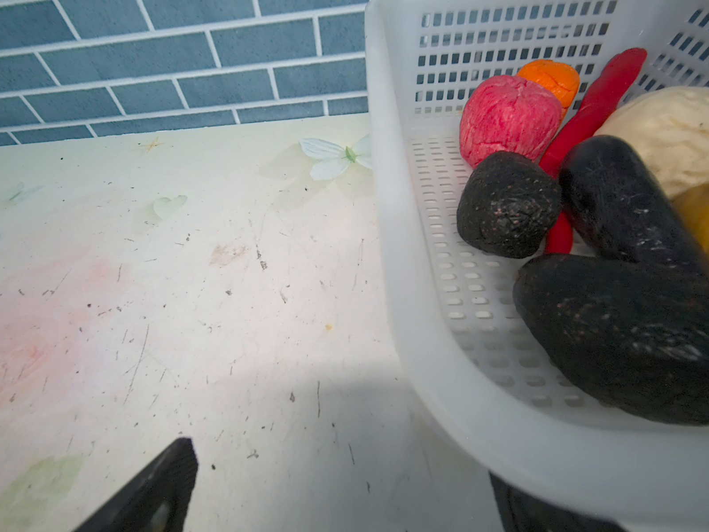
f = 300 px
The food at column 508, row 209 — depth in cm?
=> 18
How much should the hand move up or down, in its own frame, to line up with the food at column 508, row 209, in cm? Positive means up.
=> 4
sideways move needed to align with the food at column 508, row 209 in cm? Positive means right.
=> 11
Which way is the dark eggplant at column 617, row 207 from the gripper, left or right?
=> right
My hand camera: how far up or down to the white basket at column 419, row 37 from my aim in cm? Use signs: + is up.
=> 15
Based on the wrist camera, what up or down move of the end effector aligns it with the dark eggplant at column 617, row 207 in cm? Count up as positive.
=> 5
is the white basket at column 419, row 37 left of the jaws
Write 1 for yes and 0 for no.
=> 0
